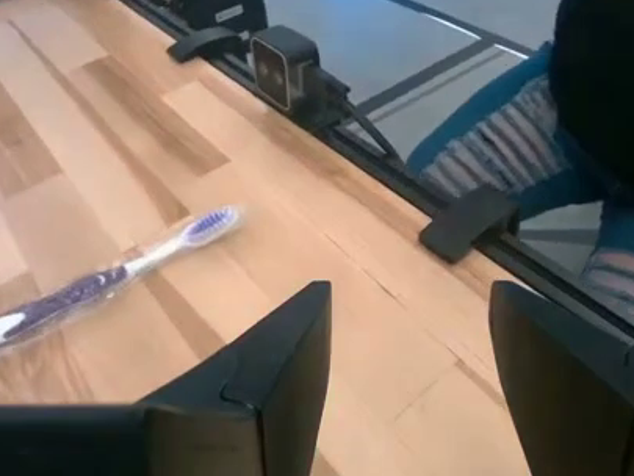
1. Relative to the hand, does the toothbrush near (10, 328) fall on the left or right?
left
2. In the gripper frame, where vertically is the toothbrush near (10, 328) compared with the gripper's line of pointing? Answer in millimeters.
83 down
